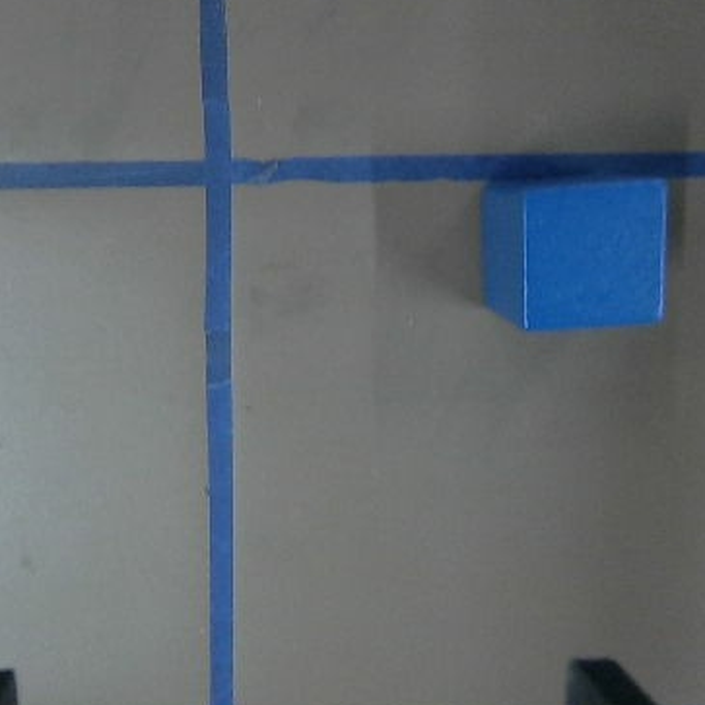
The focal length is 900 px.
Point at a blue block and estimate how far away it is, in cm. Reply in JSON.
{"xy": [571, 247], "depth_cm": 30.7}
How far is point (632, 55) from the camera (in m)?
0.340
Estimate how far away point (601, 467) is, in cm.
37.7
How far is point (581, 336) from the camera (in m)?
0.364
